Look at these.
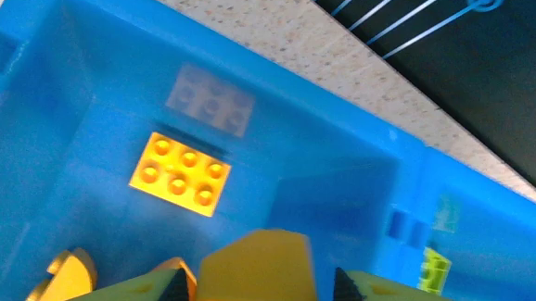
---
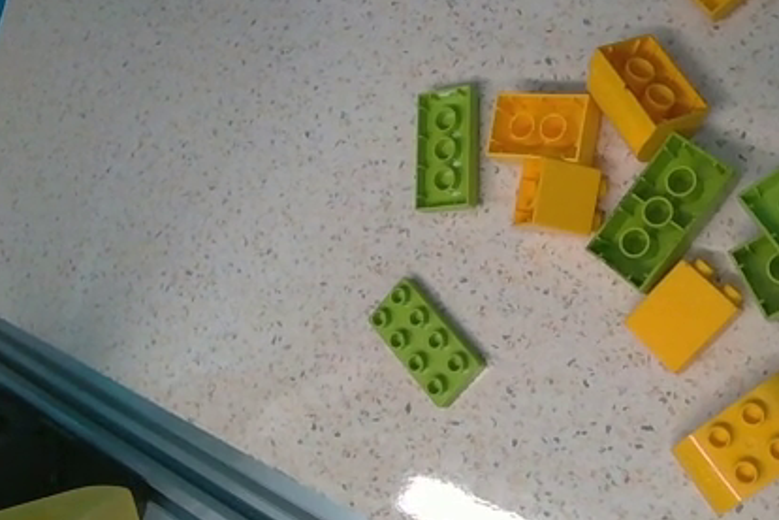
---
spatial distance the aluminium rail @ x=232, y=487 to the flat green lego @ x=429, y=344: 16.7 centimeters.
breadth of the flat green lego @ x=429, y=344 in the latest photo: 3.4 centimeters.
